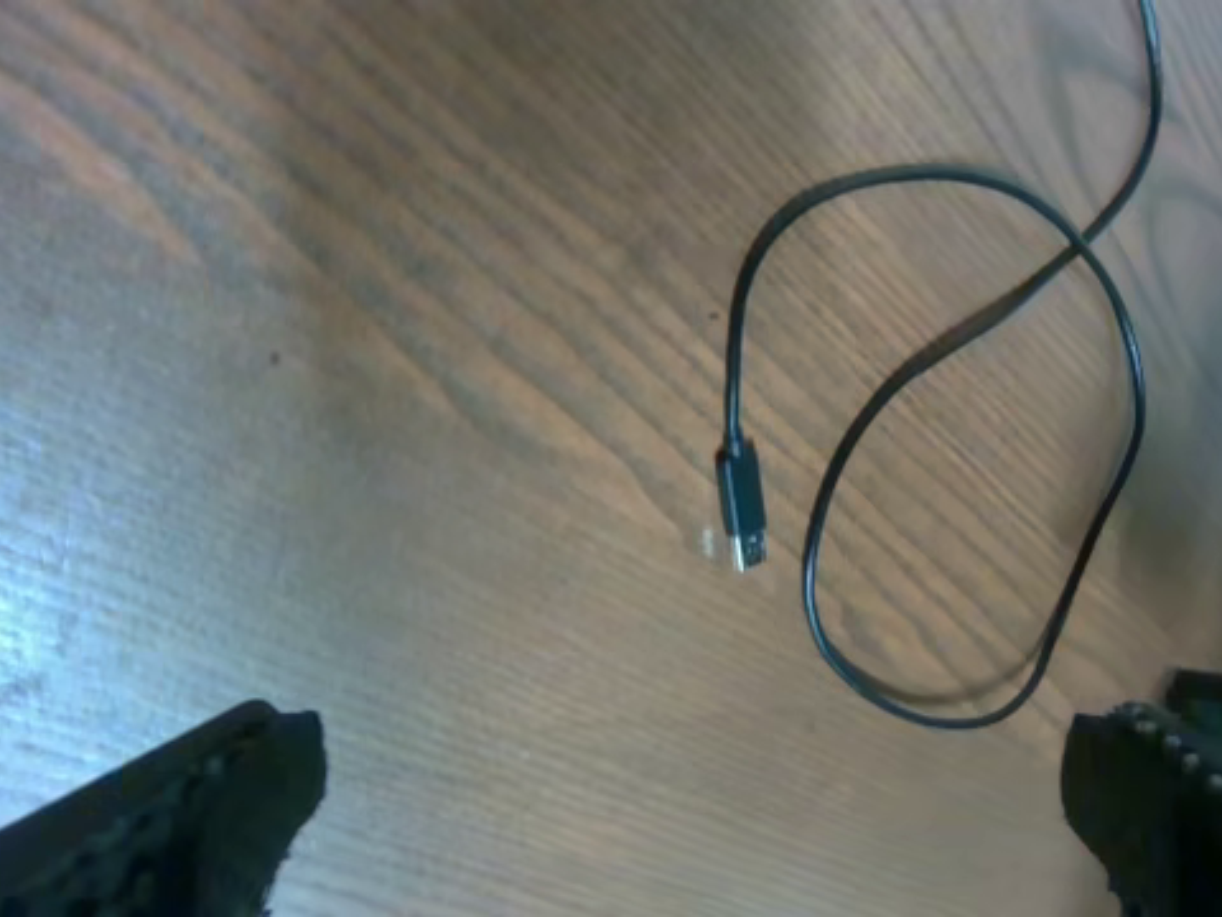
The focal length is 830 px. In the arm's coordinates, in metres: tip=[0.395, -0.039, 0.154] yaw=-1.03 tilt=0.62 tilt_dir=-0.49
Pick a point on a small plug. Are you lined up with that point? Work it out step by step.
Small plug: pixel (734, 459)
Where the gripper would land, going straight down: (390, 501)
Error right in the image ≈ 0.112 m
Error up in the image ≈ 0.005 m
Image right, in the arm's axes = (cos(yaw), sin(yaw)) = (cos(-1.03), sin(-1.03)) = (0.515, -0.857)
Image up, in the arm's axes = (-sin(yaw), cos(yaw)) = (0.857, 0.515)
Move = error right × image right + error up × image up = 0.112 × (0.515, -0.857) + 0.005 × (0.857, 0.515) = (0.062, -0.093) m
Target = tip + move = (0.395, -0.039) + (0.062, -0.093) = (0.457, -0.132) m
Length of the move = √(0.062² + (-0.093)²) = 0.112 m
Lined up (within 0.02 m)? 0.112 ≥ 0.02, so no
